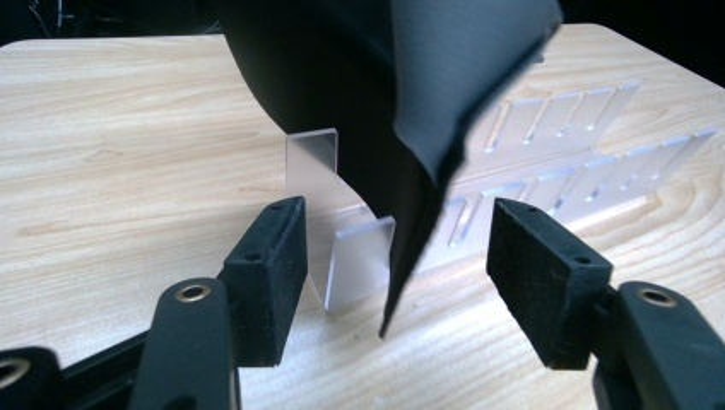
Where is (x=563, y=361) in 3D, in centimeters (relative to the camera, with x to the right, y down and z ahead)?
(4.3, 3.3, 7.8)

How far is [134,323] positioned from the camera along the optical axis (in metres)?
0.210

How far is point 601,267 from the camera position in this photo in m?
0.072

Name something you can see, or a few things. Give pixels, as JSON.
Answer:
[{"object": "plastic rack", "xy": [565, 171]}, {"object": "dark folded sheet", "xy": [411, 128]}]

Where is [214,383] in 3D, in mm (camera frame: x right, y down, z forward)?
(-20, 24, 50)

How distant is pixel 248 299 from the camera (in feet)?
0.247

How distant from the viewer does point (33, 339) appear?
0.188 m

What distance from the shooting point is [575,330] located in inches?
2.98

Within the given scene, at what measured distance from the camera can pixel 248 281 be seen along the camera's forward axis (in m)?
0.074

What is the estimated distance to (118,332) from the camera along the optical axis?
203 millimetres

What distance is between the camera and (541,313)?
83mm
